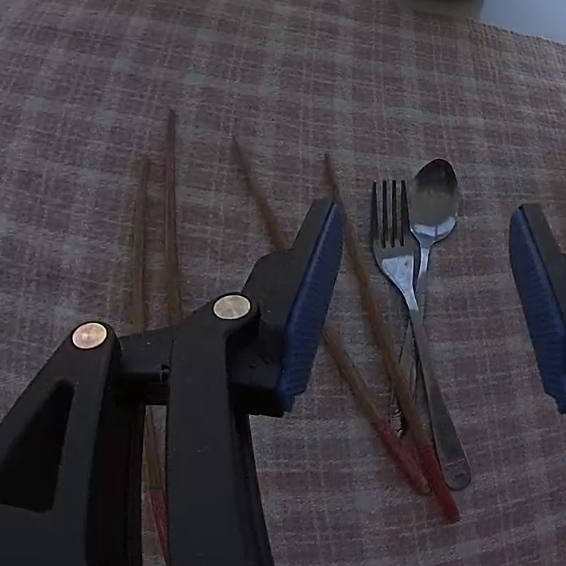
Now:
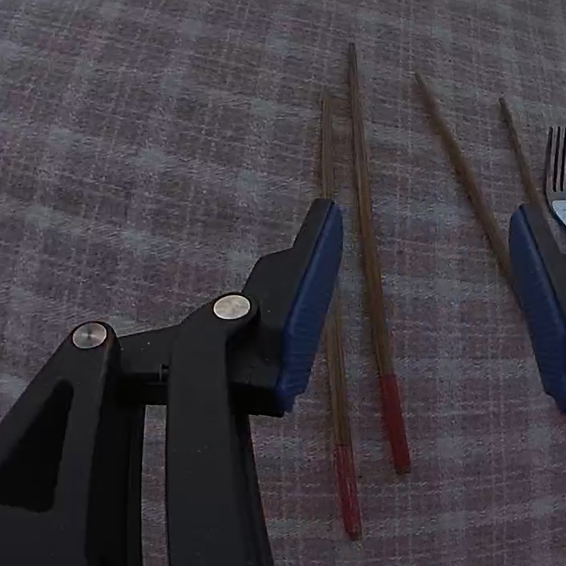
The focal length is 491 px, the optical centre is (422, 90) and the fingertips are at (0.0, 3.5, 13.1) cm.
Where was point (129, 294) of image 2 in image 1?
out of view
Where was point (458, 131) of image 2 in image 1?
[274, 191]
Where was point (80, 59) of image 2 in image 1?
out of view
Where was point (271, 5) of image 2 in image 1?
[104, 78]
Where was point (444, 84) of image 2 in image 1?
[264, 143]
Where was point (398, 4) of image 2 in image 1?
[226, 65]
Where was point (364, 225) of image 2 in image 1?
[172, 286]
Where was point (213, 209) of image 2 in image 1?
[43, 270]
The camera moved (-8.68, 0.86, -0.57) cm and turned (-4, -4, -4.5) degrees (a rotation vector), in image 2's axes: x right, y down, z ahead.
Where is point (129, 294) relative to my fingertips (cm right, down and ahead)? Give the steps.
Match in image 1: out of view, so can't triangulate
Depth by eye ≈ 16.3 cm
Right of the camera ≈ -12.1 cm
Down from the camera ≈ 8.4 cm
From the fingertips = (right, down, depth) − fingertips = (-12.1, 8.4, 16.3) − (0.0, 3.5, 13.1) = (-12.1, 4.9, 3.2) cm
Between the fingers? no
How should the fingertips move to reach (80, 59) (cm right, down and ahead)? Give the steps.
Match in image 1: out of view, so can't triangulate
Depth by eye ≈ 20.3 cm
Right of the camera ≈ -17.2 cm
Down from the camera ≈ -1.5 cm
From the fingertips = (right, down, depth) − fingertips = (-17.2, -1.5, 20.3) − (0.0, 3.5, 13.1) = (-17.2, -5.0, 7.2) cm
Between the fingers? no
